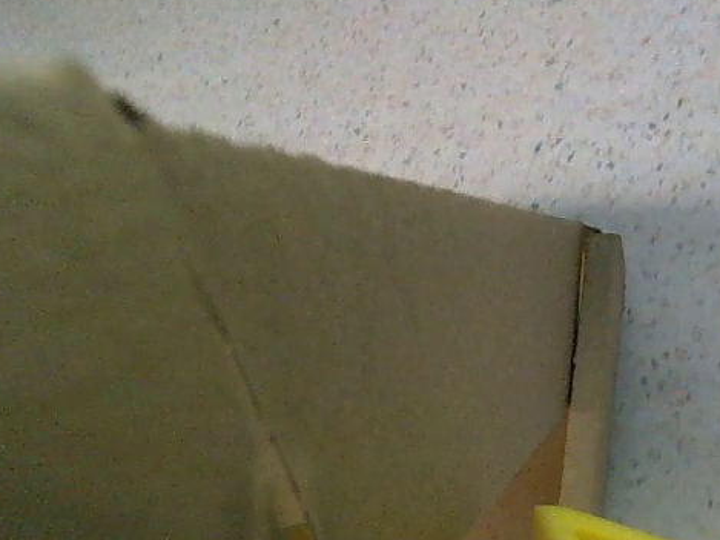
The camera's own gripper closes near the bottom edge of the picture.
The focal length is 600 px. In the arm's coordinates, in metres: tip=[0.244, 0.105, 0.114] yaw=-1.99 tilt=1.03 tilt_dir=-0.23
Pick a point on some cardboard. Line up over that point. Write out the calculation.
Cardboard: at (255, 376)
Going straight down, the gripper lands at: (453, 537)
Offset right in the image ≈ 0.001 m
Offset up in the image ≈ 0.004 m
Image right, in the arm's axes = (cos(yaw), sin(yaw)) = (cos(-1.99), sin(-1.99)) = (-0.407, -0.913)
Image up, in the arm's axes = (-sin(yaw), cos(yaw)) = (0.913, -0.407)
Move = offset right × image right + offset up × image up = 0.001 × (-0.407, -0.913) + 0.004 × (0.913, -0.407) = (0.003, -0.003) m
Goal = tip + move = (0.244, 0.105) + (0.003, -0.003) = (0.247, 0.102) m
Distance to move = √(0.003² + (-0.003)²) = 0.004 m
Lined up to begin with (within 0.02 m)? 0.004 < 0.02, so yes
